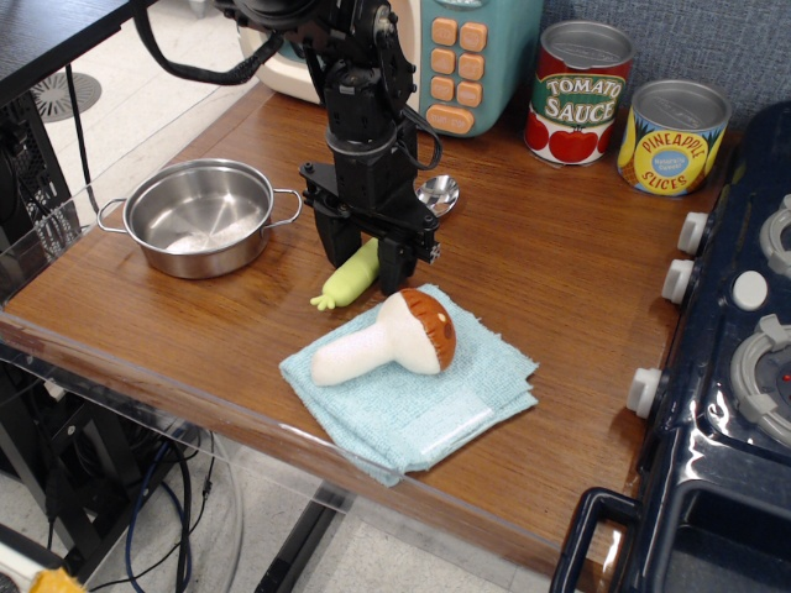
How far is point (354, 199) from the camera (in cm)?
44.5
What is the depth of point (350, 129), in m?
0.408
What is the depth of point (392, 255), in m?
0.448
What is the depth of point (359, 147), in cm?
40.8
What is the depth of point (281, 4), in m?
0.299
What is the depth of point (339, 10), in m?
0.344
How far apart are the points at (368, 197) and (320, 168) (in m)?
0.054
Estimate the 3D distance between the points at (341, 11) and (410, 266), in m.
0.181
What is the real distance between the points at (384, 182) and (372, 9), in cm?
10.5
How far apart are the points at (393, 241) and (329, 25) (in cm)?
14.2
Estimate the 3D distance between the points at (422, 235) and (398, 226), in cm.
1.7
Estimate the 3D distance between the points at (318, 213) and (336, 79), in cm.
10.2
